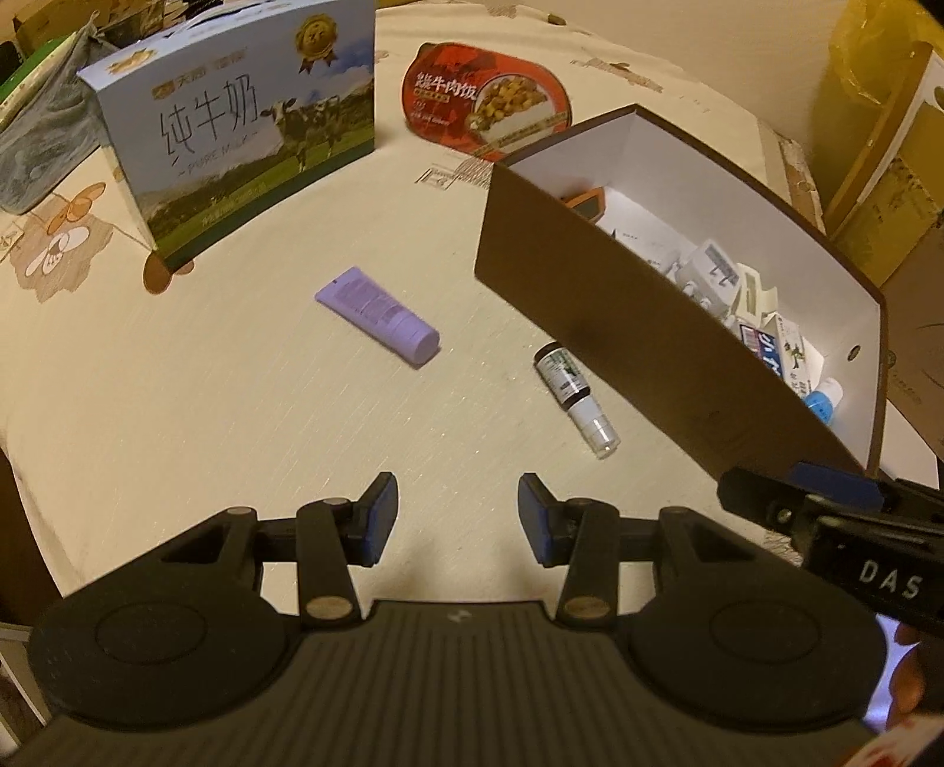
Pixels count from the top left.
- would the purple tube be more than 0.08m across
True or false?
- false
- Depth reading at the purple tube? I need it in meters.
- 0.333m
